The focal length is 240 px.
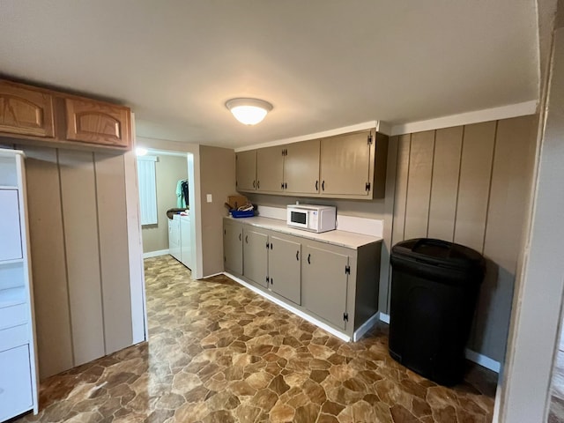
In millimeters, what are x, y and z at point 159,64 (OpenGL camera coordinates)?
(-681, 813, -1334)

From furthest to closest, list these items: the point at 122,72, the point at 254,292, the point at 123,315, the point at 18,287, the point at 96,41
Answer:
the point at 254,292 → the point at 123,315 → the point at 18,287 → the point at 122,72 → the point at 96,41

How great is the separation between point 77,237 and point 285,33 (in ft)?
7.27

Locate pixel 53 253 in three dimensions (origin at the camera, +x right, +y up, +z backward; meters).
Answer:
(-1.82, -0.33, -1.92)

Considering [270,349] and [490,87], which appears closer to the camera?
[490,87]

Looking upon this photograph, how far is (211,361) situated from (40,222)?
1787 mm

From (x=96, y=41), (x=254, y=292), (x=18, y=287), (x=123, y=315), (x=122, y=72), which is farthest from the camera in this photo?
(x=254, y=292)

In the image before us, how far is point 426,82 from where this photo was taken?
150 cm

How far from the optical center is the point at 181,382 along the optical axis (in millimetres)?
1918

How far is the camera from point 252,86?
5.26 feet

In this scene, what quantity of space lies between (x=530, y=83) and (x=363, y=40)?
4.04 ft

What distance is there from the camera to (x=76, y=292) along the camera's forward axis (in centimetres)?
204

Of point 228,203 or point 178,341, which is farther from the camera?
point 228,203

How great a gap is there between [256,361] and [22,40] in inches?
101

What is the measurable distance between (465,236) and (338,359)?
5.30 ft

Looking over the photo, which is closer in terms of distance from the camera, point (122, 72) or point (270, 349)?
point (122, 72)

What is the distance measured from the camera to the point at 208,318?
2.85 meters

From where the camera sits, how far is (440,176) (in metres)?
2.32

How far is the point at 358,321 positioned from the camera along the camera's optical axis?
2469 millimetres

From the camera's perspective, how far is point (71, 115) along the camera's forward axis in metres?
1.72

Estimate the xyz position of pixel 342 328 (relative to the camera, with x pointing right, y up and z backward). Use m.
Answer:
(0.63, -1.21, -2.49)

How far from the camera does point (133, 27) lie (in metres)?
1.02

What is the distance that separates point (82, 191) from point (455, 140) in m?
3.31
